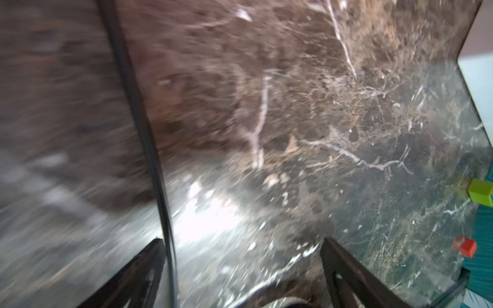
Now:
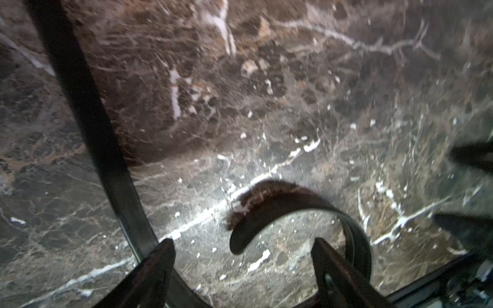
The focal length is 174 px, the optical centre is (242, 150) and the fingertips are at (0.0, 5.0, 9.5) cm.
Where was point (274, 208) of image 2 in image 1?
out of view
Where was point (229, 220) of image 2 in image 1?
out of view
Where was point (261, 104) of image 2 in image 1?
[274, 215]
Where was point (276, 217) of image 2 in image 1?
out of view
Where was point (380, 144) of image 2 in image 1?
[362, 245]
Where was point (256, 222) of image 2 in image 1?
out of view
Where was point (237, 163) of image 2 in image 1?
[240, 274]
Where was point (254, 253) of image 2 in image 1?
out of view
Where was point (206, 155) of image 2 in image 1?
[209, 270]
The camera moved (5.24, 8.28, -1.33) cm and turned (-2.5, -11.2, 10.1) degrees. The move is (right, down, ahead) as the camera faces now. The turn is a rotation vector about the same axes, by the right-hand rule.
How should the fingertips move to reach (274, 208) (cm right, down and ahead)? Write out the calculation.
In image 1: out of view, so can't triangulate
Estimated depth ≈ 17.7 cm
Right of the camera ≈ 3.3 cm
Down from the camera ≈ 5.6 cm
Offset = (right, down, depth) - fingertips = (3.3, 5.6, 17.7) - (0.0, 5.0, 9.5) = (3.3, 0.6, 8.2) cm
Between the fingers? no
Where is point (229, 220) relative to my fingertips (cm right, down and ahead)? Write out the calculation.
In image 1: out of view, so can't triangulate
Estimated depth ≈ 17.9 cm
Right of the camera ≈ -1.3 cm
Down from the camera ≈ 6.8 cm
Offset = (right, down, depth) - fingertips = (-1.3, 6.8, 17.9) - (0.0, 5.0, 9.5) = (-1.3, 1.8, 8.4) cm
Between the fingers? no
